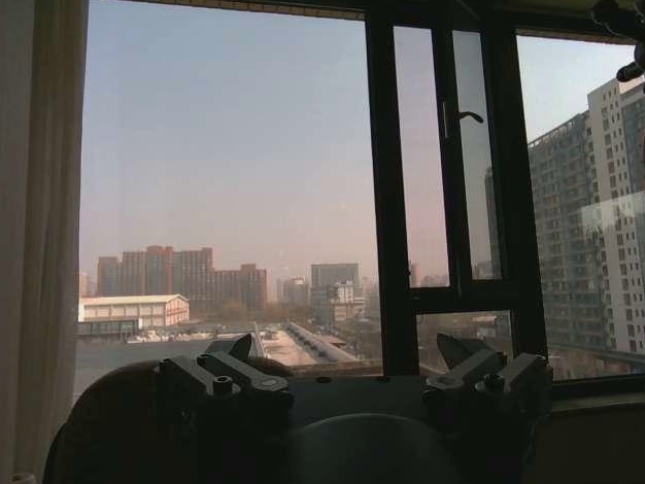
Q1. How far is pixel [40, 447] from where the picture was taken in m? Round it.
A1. 0.9

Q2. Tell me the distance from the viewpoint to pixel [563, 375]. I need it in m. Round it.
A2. 1.5

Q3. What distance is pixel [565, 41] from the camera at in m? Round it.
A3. 1.7

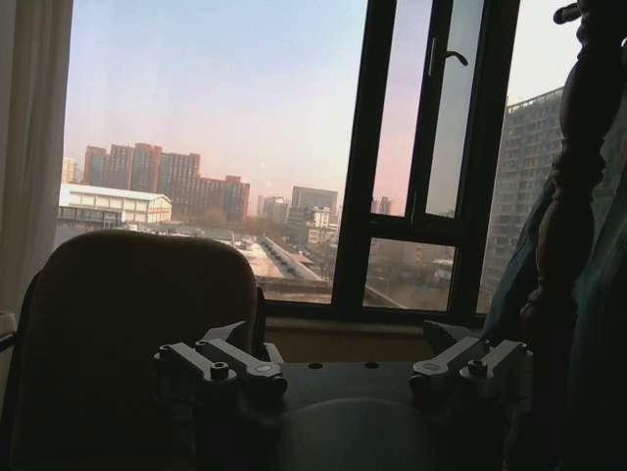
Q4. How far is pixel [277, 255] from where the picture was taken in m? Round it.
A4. 1.4

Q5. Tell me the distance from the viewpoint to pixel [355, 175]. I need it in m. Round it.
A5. 1.5

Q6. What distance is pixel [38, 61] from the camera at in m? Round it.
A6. 1.0

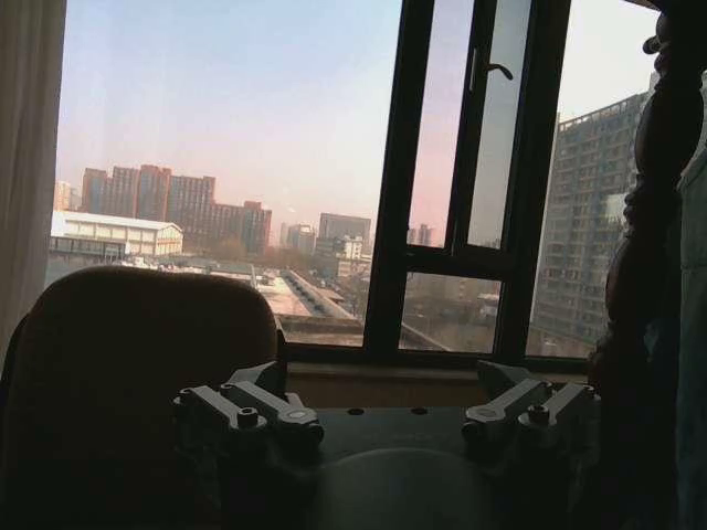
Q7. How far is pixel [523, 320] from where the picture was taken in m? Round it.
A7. 1.6

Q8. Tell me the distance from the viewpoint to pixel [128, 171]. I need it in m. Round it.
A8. 1.2

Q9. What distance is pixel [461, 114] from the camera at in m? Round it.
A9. 1.5

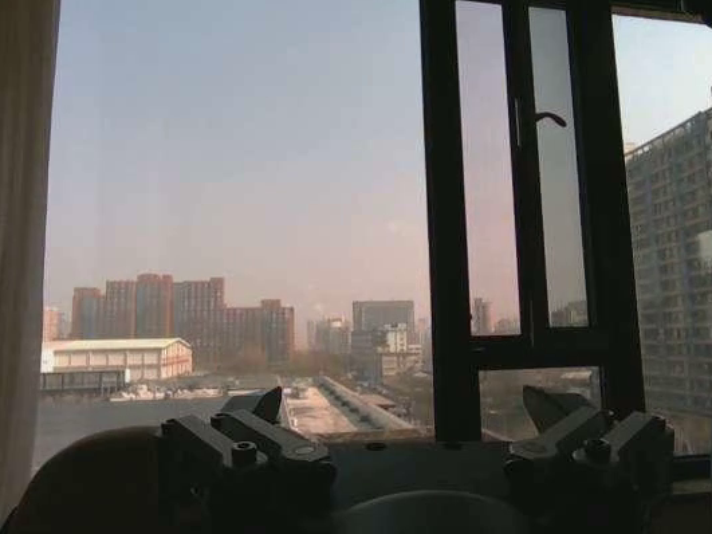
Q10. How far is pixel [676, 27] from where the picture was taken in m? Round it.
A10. 1.7

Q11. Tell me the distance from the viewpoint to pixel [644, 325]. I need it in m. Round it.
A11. 1.5

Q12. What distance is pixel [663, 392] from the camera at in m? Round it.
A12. 1.5

